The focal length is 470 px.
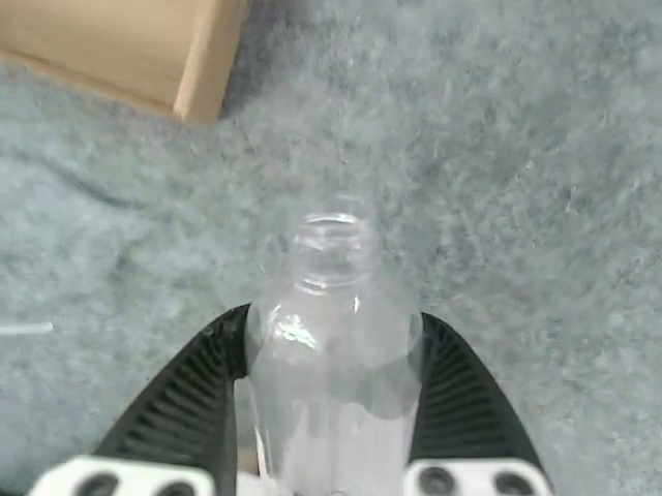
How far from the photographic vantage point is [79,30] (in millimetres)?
204

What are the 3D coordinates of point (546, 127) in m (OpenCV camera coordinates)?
(0.100, -0.059, 0.227)

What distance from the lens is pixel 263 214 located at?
22.7 cm

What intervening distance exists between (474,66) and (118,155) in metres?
0.17

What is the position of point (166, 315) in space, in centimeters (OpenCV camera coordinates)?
(-8.8, 3.4, 23.5)

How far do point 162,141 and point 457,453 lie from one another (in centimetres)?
19.0

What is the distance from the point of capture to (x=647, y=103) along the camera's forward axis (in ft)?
0.75

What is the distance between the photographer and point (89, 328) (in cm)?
23.4

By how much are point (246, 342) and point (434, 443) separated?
6.0 cm

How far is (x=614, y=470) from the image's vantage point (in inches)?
10.72

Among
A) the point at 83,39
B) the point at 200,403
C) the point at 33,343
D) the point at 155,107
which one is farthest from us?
the point at 33,343

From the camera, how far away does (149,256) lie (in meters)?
0.23

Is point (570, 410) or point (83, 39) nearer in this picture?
point (83, 39)

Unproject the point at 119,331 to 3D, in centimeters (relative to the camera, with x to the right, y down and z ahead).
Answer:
(-11.1, 4.1, 23.5)

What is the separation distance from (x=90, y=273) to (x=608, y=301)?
265 millimetres

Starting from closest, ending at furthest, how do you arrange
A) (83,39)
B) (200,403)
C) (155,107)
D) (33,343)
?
1. (200,403)
2. (155,107)
3. (83,39)
4. (33,343)

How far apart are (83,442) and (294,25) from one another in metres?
0.24

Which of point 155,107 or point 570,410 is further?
point 570,410

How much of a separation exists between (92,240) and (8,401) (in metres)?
0.10

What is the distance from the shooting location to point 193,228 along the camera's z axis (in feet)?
0.74

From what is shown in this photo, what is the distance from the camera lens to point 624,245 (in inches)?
9.57

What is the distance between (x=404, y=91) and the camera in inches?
8.62

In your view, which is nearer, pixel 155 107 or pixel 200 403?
pixel 200 403
